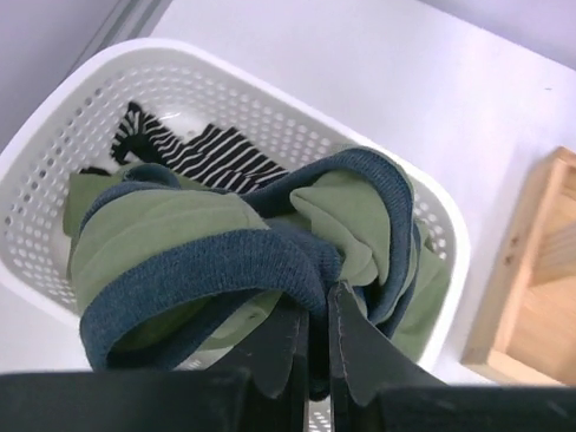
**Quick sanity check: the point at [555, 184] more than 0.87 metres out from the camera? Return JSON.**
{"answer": false}

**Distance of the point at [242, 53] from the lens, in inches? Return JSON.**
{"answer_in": 20.1}

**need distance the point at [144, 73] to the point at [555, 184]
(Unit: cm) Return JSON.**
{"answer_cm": 39.8}

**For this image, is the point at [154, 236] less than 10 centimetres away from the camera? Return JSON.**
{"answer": false}

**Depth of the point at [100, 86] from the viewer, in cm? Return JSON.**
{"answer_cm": 40.2}

